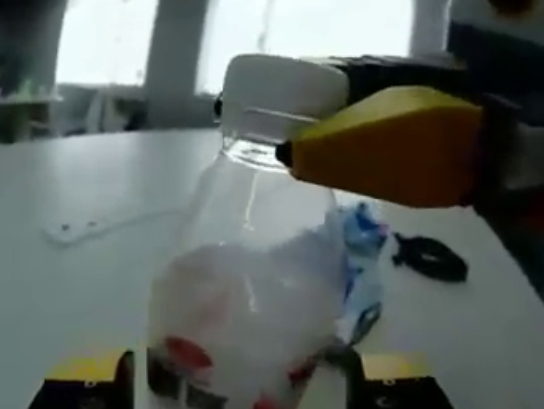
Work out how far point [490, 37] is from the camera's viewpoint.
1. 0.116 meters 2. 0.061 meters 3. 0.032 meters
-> 1
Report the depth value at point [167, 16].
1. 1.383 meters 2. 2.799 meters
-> 2
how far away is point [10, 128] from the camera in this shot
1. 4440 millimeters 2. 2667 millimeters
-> 2
